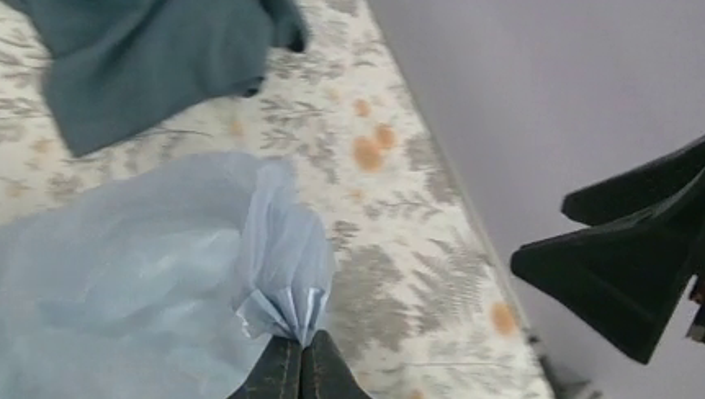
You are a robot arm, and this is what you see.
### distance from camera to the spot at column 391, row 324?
roughly 0.665 meters

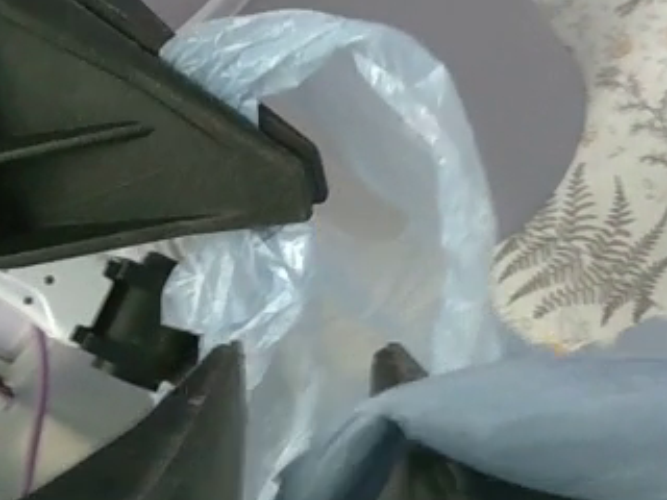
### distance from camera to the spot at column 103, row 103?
roughly 0.179 meters

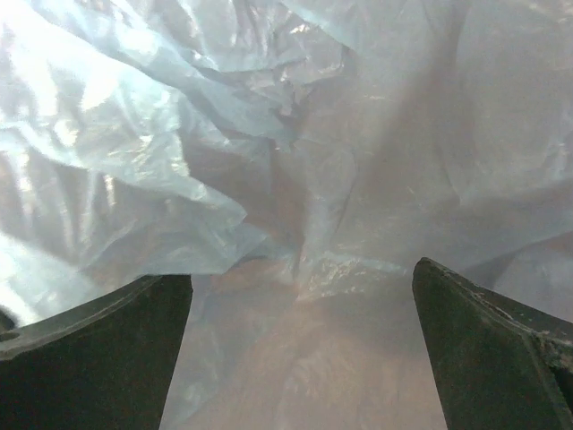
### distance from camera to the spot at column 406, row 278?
roughly 0.156 meters

